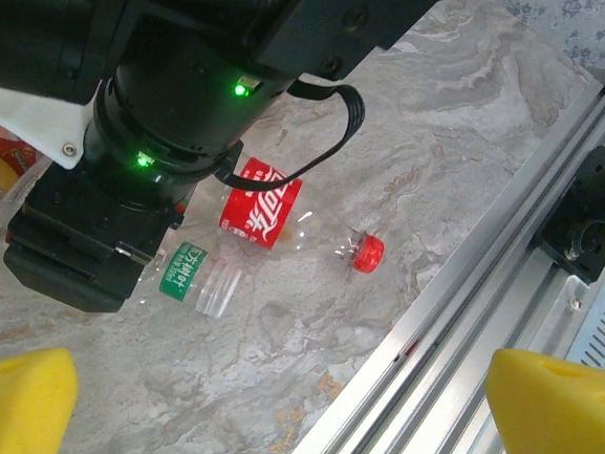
Does moving the green-labelled bottle @ (191, 273) to the image centre require decreasing its x-coordinate?
A. no
B. yes
A.
For someone opposite the camera, to bring the green-labelled bottle @ (191, 273) closer to the red cap @ (366, 252), should I say move it to your right or left?
A. right
B. left
B.
If a divider is placed between the red-labelled bottle @ (261, 204) and the red cap @ (366, 252), on which side of it in the image does the red cap @ (366, 252) end up, right or left?
A. left
B. right
B.
Treating the image as a 2D array with row 0 at the bottom, is the green-labelled bottle @ (191, 273) in a higher-numbered row than the red-labelled bottle @ (261, 204)?
A. no
B. yes
A.
Suppose the wrist-camera picture is spun 180 degrees. Of the red-labelled bottle @ (261, 204) or the green-labelled bottle @ (191, 273), which ends up closer to the image's bottom?
A. the red-labelled bottle
B. the green-labelled bottle
A.
